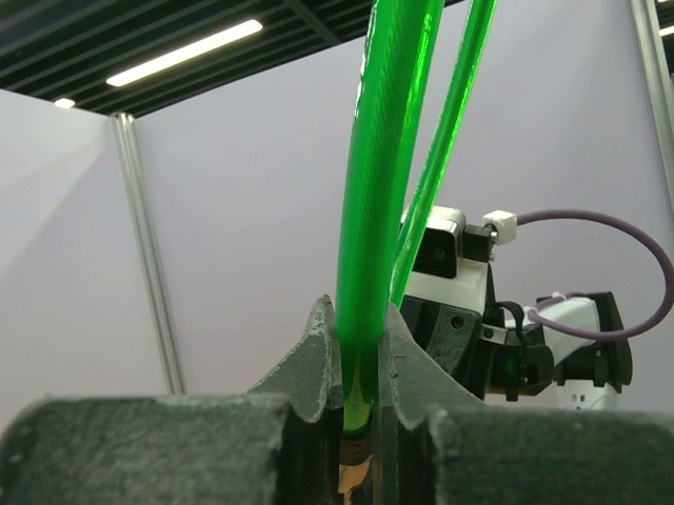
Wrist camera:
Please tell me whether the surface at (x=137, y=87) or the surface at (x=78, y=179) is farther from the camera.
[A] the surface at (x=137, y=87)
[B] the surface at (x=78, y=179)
A
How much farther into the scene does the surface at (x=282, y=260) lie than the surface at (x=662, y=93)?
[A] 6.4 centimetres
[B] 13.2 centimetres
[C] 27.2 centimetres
C
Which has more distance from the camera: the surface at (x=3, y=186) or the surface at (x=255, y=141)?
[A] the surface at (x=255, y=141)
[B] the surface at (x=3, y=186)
A
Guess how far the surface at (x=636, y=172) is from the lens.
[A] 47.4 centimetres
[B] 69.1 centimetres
B
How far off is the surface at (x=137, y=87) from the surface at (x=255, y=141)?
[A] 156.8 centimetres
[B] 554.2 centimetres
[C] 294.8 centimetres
C
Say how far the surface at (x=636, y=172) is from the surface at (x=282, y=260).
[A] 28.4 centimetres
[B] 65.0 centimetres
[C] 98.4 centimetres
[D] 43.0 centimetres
B
